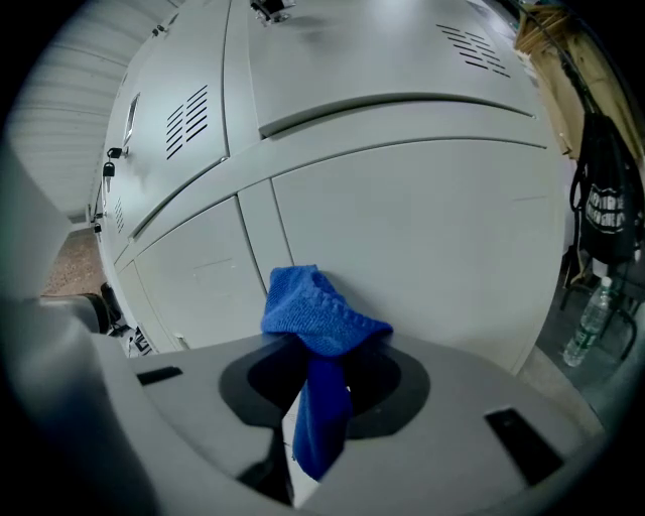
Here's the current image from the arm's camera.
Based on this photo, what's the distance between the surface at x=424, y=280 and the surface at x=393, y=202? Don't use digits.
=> Six centimetres
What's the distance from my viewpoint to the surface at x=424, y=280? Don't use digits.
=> Nine centimetres
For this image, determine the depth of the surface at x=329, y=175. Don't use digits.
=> Nine centimetres
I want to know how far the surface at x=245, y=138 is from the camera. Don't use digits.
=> Nine centimetres
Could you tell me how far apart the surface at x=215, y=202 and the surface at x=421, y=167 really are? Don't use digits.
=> Fifteen centimetres
